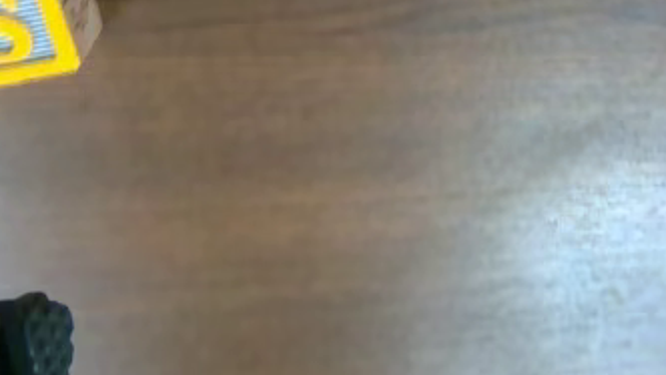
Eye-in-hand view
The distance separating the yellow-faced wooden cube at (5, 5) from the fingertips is 11.3 centimeters.
